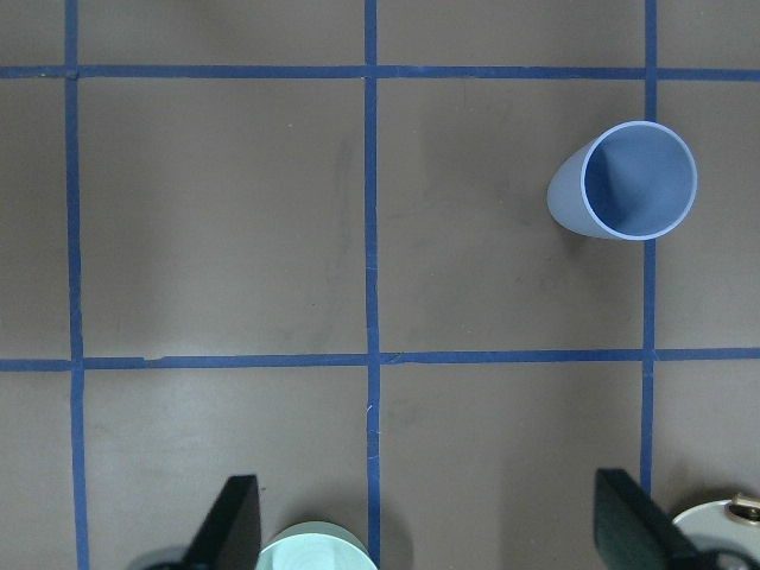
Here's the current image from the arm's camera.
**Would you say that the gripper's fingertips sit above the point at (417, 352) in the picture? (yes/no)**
No.

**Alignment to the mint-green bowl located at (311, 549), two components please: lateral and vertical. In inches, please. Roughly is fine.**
Left: 3 inches / down: 8 inches.

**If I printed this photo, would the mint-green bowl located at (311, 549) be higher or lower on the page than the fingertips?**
Lower.

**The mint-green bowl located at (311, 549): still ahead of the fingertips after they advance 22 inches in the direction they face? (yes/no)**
No.

